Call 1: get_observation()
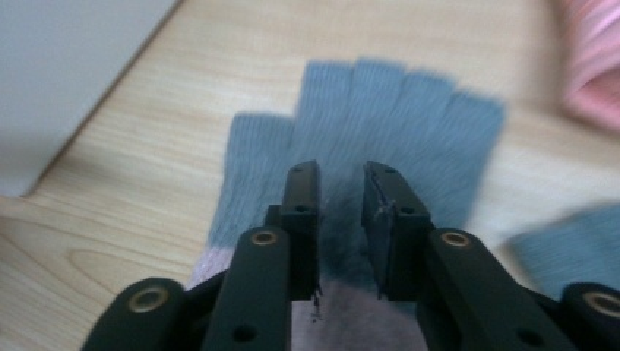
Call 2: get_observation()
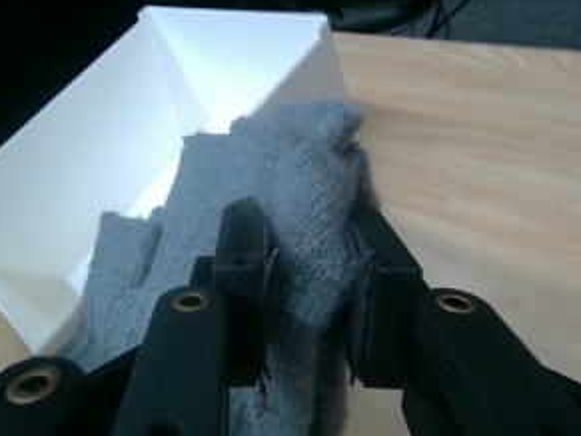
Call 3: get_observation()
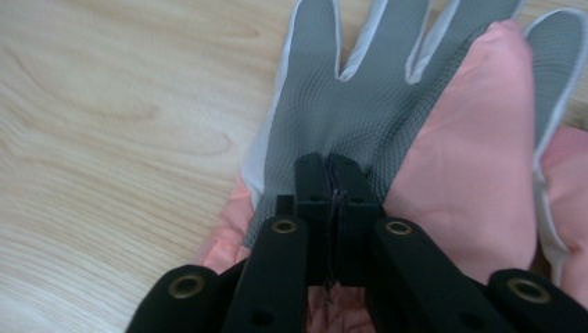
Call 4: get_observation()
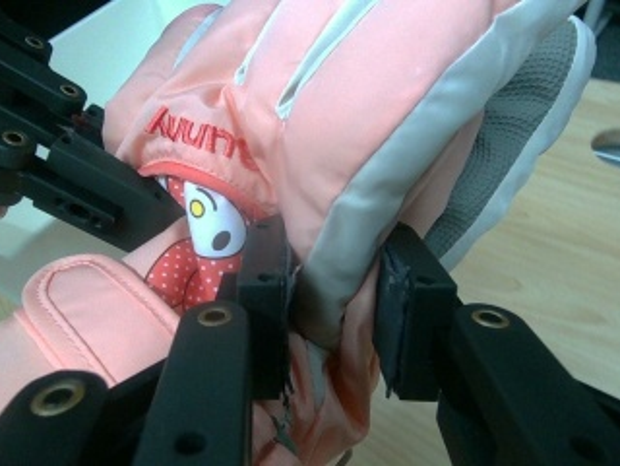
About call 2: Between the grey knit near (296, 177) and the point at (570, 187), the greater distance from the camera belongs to the point at (570, 187).
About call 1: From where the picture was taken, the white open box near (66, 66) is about 15.1 cm away.
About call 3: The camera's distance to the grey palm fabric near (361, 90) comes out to 12.9 cm.
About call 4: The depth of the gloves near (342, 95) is 8.1 cm.
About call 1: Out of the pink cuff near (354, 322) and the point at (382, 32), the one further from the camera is the point at (382, 32).
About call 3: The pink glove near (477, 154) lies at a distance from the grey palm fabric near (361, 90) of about 5.4 cm.
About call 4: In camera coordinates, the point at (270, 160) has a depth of 9.1 cm.
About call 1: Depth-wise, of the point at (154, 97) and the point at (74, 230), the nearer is the point at (74, 230).
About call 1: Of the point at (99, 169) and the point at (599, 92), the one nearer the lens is the point at (599, 92).
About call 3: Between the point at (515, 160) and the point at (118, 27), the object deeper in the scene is the point at (118, 27).
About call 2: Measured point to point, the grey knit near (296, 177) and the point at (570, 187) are 30.6 cm apart.
